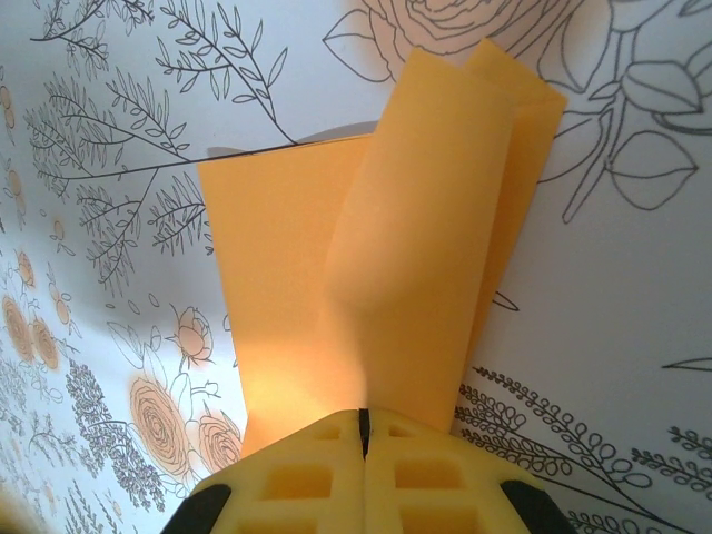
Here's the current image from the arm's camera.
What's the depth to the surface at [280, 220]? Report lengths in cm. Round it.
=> 10 centimetres
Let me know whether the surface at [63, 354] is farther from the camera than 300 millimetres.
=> no
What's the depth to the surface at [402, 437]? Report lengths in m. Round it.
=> 0.08 metres
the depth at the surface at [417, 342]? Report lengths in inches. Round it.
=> 3 inches
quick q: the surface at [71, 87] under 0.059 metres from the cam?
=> no
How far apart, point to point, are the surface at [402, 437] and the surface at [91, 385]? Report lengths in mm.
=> 176 millimetres
